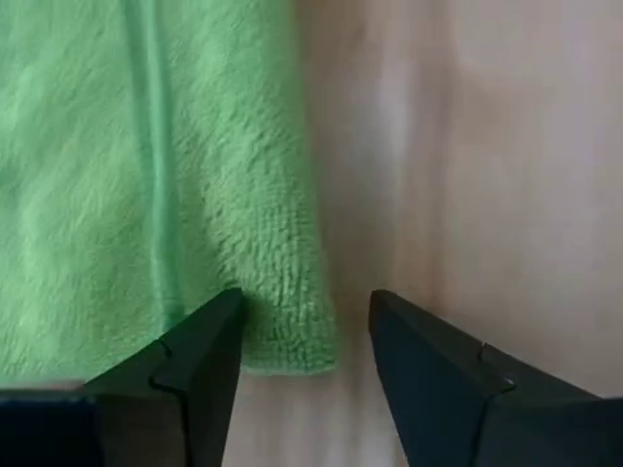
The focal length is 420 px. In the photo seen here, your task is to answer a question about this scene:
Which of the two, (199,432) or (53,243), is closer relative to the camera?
(199,432)

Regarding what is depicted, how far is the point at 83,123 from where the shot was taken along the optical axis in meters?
0.118

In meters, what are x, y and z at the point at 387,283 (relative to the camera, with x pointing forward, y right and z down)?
(0.113, 0.020, 0.013)

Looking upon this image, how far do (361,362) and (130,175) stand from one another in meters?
0.082

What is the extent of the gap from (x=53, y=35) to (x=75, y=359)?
9.7 centimetres

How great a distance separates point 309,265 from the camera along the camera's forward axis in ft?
0.346

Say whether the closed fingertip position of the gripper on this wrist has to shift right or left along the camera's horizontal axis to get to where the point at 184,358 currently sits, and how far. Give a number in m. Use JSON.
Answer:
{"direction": "left", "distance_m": 0.021}

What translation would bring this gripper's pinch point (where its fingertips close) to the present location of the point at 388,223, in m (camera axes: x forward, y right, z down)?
(0.004, 0.019, -0.023)

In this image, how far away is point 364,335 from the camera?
0.368 feet

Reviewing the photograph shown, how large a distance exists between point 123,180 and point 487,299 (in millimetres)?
102

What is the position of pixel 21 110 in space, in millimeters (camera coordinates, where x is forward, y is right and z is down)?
(120, -88, -37)

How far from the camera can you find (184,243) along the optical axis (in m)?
0.111

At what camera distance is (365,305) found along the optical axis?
0.369 feet

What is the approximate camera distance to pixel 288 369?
106mm

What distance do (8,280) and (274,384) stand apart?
0.282 feet

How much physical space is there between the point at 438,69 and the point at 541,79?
0.083 feet

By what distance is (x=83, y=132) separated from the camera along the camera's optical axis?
11.8cm

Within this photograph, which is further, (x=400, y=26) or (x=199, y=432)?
(x=400, y=26)

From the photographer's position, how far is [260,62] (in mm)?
106

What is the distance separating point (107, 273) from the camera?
0.375 feet

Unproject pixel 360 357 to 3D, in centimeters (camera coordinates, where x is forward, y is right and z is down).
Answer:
(11.2, 1.3, 3.3)

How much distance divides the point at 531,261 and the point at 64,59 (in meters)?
0.141

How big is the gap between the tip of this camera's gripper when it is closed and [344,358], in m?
0.016

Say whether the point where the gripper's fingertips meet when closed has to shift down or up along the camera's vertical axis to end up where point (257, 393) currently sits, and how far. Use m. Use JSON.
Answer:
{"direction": "down", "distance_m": 0.024}
